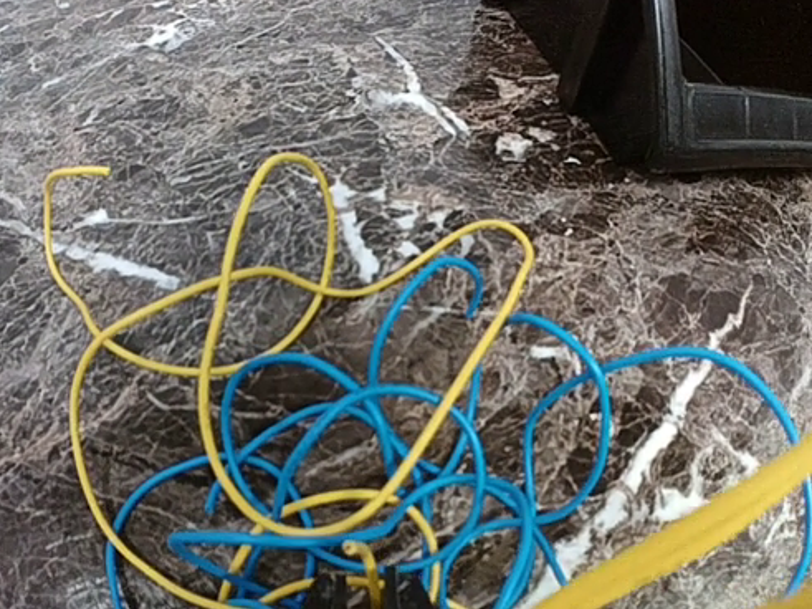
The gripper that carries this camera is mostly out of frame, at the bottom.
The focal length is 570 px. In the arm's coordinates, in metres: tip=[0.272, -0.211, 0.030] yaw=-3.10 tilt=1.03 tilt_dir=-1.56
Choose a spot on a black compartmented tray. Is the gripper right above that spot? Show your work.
Black compartmented tray: pixel (710, 50)
Where the gripper would land: (360, 605)
Gap right in the picture ≈ 0.181 m
Gap up in the picture ≈ 0.226 m
Picture right, in the arm's axes = (cos(yaw), sin(yaw)) = (cos(-3.10), sin(-3.10)) = (-0.999, -0.042)
Picture up, in the arm's axes = (-sin(yaw), cos(yaw)) = (0.042, -0.999)
Move = gap right × picture right + gap up × picture up = 0.181 × (-0.999, -0.042) + 0.226 × (0.042, -0.999) = (-0.171, -0.233) m
Goal = tip + move = (0.272, -0.211) + (-0.171, -0.233) = (0.101, -0.444) m
Length of the move = √((-0.171)² + (-0.233)²) = 0.289 m
Lined up (within 0.02 m)? 0.289 ≥ 0.02, so no
